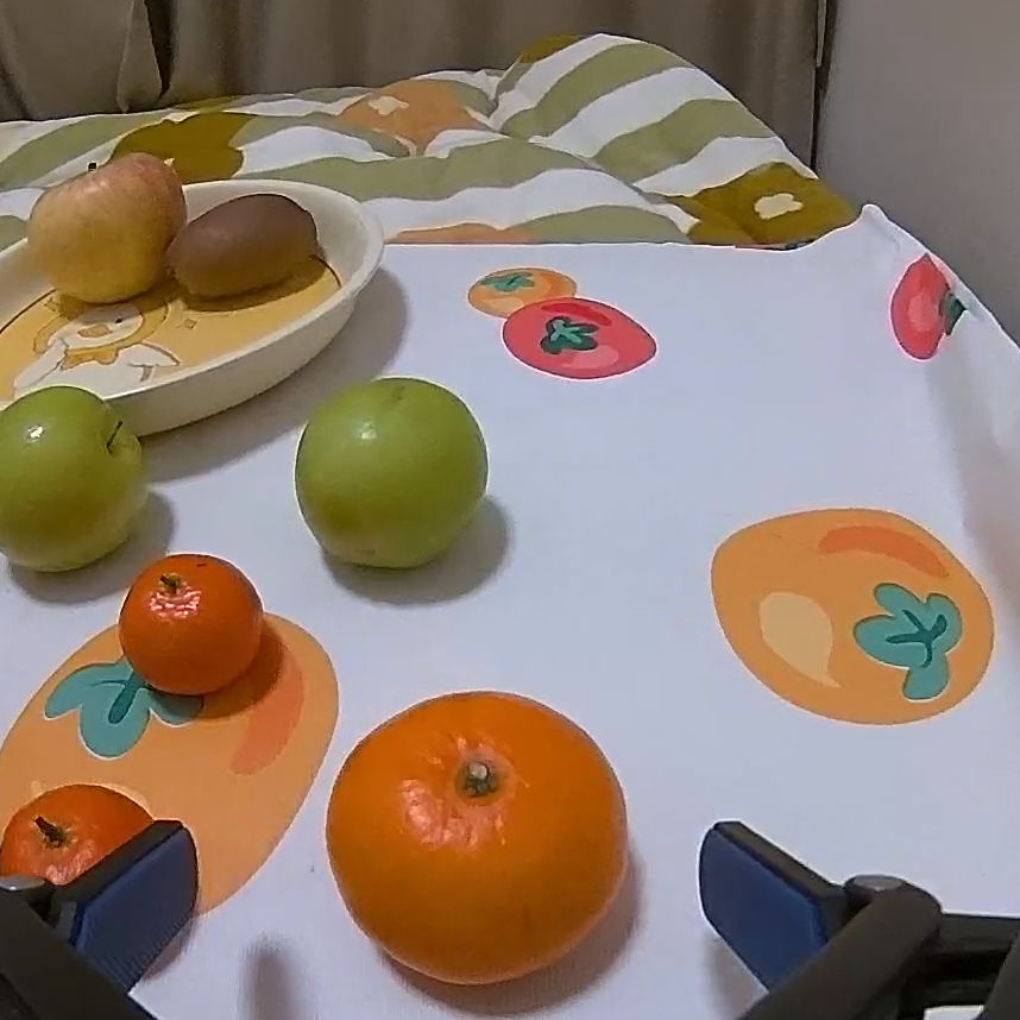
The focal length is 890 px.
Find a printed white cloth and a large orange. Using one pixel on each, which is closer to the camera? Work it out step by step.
Printed white cloth: pixel (667, 461), depth ≈ 28.0 cm
Large orange: pixel (479, 833), depth ≈ 11.9 cm
Depths: 11.9 < 28.0
Closer to the camera: large orange
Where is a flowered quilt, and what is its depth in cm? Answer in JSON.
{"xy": [309, 143], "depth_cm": 83.8}
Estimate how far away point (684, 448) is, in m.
0.284
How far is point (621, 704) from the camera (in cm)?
21.8
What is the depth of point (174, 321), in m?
0.348
